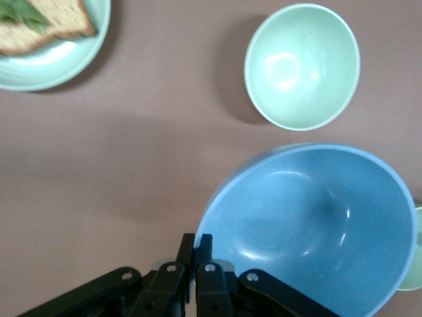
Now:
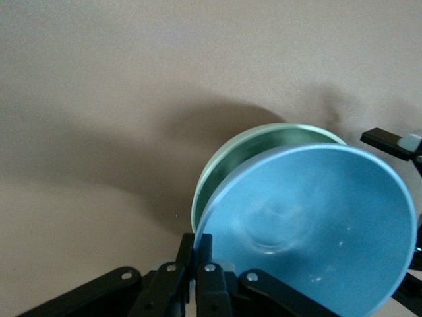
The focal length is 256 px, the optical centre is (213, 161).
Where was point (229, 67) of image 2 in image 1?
hidden
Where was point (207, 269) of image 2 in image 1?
on the gripper
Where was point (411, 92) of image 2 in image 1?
out of view
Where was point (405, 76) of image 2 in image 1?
out of view
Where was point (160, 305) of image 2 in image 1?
on the gripper
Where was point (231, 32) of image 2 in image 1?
hidden
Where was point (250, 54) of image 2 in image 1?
hidden
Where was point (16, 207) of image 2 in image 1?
hidden
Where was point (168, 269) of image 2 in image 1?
on the gripper
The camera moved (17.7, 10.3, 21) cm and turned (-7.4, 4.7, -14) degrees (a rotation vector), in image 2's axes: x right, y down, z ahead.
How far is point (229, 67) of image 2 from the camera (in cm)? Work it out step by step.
Same point in image 1: hidden, so can't triangulate
Depth by eye ≈ 19.7 cm
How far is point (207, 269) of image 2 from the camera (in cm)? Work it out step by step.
Same point in image 1: it moves with the camera, so can't triangulate
Depth by eye ≈ 11.7 cm
